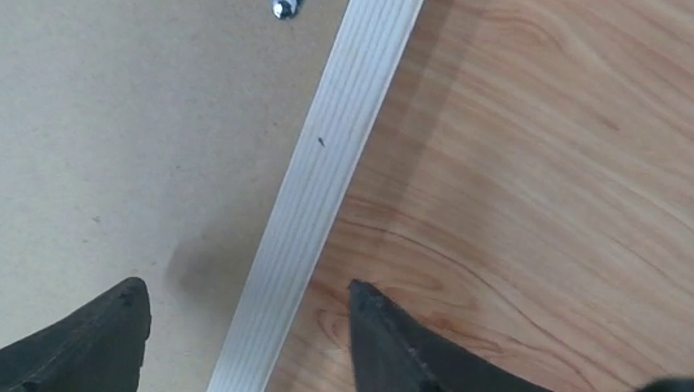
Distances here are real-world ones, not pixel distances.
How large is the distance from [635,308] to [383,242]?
0.225ft

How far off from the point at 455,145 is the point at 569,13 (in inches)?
1.59

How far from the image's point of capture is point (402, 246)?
0.523 feet

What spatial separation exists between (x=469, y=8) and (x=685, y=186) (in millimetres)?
70

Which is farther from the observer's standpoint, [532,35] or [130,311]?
[532,35]

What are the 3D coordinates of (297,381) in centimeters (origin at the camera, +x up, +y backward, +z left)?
(-5.8, -17.0, 1.6)

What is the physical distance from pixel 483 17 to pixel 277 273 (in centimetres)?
8.7

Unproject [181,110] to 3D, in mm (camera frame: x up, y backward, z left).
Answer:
(24, -154, 47)

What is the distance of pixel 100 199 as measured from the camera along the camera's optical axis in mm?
161

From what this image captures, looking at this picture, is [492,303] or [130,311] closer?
[130,311]

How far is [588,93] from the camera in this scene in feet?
0.49

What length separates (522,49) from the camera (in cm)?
14.7

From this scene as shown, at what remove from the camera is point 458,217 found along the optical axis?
0.16m

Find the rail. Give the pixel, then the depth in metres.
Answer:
(359, 75), 0.148 metres

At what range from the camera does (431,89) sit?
15.1cm

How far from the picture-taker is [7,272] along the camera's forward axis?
16.8 centimetres

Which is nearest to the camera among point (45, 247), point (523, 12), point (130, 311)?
point (130, 311)

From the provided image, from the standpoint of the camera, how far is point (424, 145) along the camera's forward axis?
0.15 meters
